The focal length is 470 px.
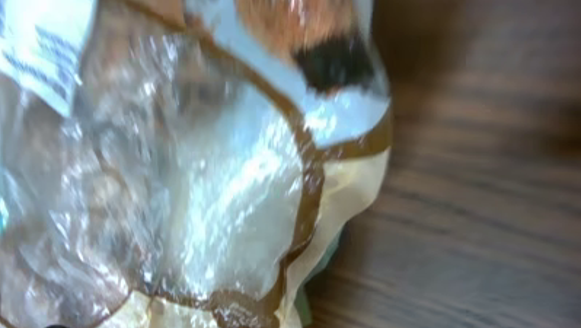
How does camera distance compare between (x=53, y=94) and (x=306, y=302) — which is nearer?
(x=53, y=94)

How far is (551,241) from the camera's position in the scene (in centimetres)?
13.0

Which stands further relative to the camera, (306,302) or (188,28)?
(306,302)

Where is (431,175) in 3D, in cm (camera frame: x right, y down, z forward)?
(4.1, 0.3, 14.0)

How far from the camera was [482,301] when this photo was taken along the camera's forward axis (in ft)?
0.472

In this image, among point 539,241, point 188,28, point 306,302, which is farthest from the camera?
point 306,302

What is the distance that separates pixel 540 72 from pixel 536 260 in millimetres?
52

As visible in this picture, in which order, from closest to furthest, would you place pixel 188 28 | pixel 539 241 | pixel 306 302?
1. pixel 188 28
2. pixel 539 241
3. pixel 306 302

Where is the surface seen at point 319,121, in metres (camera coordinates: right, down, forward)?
(0.007, -0.010, 0.109)

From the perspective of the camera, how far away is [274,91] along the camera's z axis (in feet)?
0.355

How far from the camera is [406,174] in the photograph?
0.144 metres

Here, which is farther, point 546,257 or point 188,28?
point 546,257

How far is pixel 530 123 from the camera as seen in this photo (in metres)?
0.124

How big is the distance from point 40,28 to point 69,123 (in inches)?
1.05

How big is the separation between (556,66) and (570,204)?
0.036 m

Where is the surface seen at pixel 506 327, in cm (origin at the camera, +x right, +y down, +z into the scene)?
(6.5, 4.9, 14.3)

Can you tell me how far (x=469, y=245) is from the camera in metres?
0.141

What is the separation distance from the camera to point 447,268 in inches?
5.76

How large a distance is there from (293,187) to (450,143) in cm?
5.1

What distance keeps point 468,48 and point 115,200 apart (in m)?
0.106

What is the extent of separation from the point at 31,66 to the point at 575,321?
17.1cm

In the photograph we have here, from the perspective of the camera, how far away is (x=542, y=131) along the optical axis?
0.405 feet

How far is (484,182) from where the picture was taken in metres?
0.134
